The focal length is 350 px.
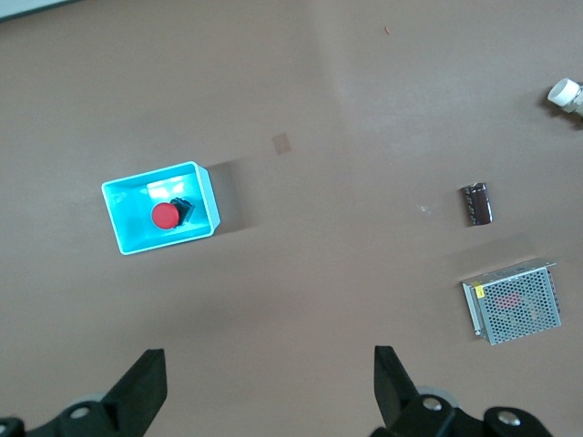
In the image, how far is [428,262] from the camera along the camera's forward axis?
0.56m

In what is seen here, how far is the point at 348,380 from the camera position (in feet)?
1.95

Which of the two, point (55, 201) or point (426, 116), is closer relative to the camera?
point (426, 116)

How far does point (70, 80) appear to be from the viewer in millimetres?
551

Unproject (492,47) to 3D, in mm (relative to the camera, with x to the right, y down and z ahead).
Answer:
(295, -260, 520)

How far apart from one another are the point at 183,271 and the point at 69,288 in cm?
20.1

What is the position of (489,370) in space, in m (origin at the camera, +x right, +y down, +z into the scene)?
(0.325, 0.247, 0.582)

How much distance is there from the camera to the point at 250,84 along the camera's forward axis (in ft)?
1.77

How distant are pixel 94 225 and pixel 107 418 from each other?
55.2 centimetres

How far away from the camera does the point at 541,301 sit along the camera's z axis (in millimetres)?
528

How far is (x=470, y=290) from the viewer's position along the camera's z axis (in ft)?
1.79

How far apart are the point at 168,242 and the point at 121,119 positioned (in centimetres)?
21.8

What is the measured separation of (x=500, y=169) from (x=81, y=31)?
68.3 cm

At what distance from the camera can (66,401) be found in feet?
2.03

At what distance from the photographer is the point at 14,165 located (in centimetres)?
57.2

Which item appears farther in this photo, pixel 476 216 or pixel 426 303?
pixel 426 303

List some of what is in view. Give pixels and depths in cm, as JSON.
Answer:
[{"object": "cyan box", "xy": [207, 195], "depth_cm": 51.4}, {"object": "red button", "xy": [165, 216], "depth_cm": 49.3}]
